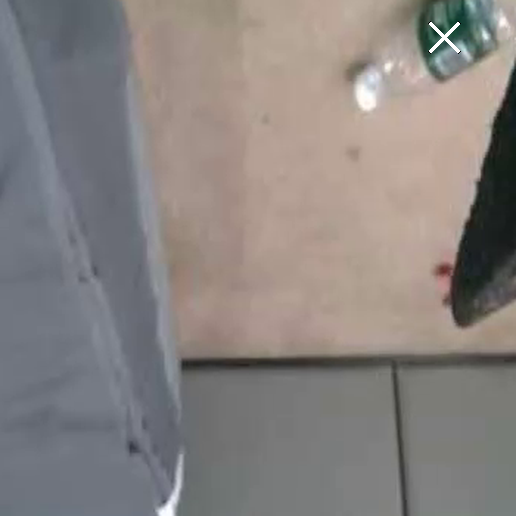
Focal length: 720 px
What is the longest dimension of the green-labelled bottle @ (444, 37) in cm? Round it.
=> 17
